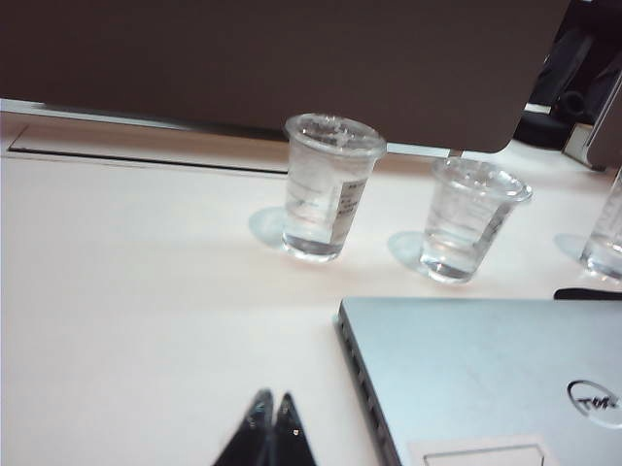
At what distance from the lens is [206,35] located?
0.597m

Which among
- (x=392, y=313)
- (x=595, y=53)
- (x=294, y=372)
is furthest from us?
(x=595, y=53)

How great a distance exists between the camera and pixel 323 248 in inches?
17.36

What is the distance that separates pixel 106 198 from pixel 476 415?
1.338 feet

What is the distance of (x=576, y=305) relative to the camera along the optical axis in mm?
426

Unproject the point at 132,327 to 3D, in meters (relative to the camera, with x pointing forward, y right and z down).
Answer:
(0.321, -0.135, 0.068)

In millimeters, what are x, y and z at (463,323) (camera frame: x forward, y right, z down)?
(368, 120, 75)

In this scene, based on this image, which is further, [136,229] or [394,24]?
[394,24]

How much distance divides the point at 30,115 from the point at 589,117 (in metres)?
1.141

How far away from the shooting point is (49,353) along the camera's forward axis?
287 mm

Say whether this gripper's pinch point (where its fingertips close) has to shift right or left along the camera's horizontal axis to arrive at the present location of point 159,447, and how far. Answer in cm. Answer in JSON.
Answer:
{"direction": "left", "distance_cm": 8.0}

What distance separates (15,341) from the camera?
11.42 inches

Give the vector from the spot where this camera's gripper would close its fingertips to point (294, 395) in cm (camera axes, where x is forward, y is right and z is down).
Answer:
(20.3, -0.7, 7.1)

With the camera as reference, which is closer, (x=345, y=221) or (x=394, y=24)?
(x=345, y=221)

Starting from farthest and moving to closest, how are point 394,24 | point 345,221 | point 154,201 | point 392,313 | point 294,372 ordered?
point 394,24, point 154,201, point 345,221, point 392,313, point 294,372

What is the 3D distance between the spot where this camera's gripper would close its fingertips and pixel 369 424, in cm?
21.7

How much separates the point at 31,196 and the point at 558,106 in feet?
3.705

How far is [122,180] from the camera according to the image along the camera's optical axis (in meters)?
0.515

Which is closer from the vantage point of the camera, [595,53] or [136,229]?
[136,229]

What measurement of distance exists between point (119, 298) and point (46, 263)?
7.5cm

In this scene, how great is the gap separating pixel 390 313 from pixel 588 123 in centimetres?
95.4

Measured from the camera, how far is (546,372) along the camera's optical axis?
1.099ft

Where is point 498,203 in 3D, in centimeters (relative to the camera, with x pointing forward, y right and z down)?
(39.8, 16.1, -2.8)

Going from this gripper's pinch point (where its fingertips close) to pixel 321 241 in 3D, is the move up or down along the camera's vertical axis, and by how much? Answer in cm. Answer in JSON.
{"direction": "up", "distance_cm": 3.1}

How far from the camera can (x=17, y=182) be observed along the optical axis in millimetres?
463

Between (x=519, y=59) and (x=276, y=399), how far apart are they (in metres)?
0.695

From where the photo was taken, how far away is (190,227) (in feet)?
1.492
